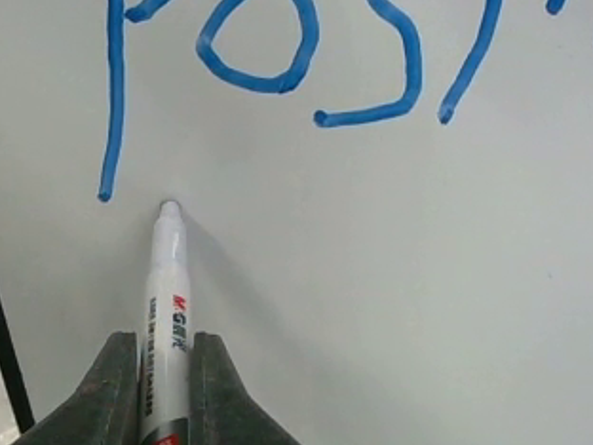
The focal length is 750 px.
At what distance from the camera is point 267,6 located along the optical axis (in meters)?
0.17

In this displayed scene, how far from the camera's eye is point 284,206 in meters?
0.20

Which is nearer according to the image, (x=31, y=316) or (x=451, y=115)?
(x=451, y=115)

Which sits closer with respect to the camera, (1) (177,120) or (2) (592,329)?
(1) (177,120)

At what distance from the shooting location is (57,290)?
205 millimetres

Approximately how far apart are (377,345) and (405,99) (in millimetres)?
73

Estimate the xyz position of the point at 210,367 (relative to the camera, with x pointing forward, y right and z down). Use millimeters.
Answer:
(124, -15, 24)

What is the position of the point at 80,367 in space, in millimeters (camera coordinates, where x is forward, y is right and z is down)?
(218, -65, 44)

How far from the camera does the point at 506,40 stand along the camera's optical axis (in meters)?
0.18

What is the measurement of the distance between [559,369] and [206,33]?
0.458ft

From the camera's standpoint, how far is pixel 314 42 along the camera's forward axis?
17.8 centimetres

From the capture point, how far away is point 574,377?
226mm

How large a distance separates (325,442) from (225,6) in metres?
0.14

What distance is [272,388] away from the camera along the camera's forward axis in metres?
0.22

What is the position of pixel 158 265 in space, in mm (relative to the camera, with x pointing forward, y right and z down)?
(164, -31, 10)

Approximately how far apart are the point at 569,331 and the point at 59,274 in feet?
0.47

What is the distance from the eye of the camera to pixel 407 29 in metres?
0.18

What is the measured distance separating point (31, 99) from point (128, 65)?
0.086 ft

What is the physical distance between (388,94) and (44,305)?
4.37 inches

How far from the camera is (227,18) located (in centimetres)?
17.5

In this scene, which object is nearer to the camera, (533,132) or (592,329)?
(533,132)
